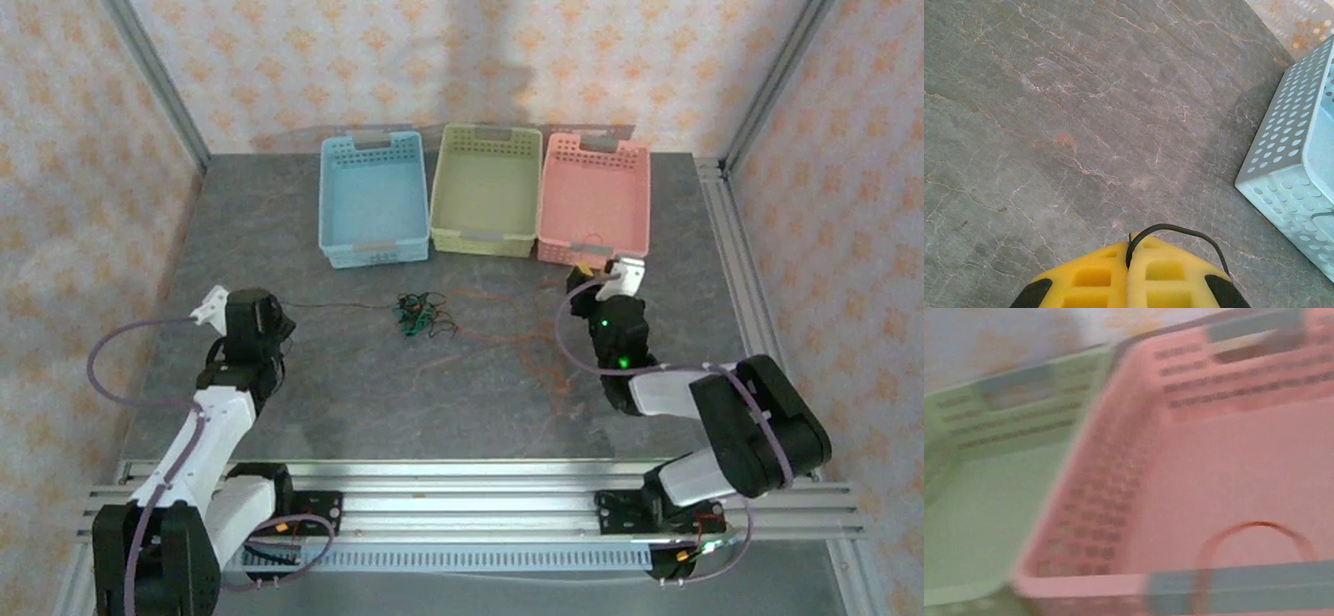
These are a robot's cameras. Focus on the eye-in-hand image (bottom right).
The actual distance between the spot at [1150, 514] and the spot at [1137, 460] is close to 5.2 centimetres.
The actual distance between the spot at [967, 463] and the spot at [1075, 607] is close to 34.0 centimetres.
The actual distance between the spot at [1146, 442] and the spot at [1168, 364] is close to 7.5 centimetres.
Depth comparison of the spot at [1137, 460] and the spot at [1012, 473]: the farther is the spot at [1012, 473].
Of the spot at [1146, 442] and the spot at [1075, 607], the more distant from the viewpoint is the spot at [1146, 442].
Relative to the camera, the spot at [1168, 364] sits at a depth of 43.9 centimetres.
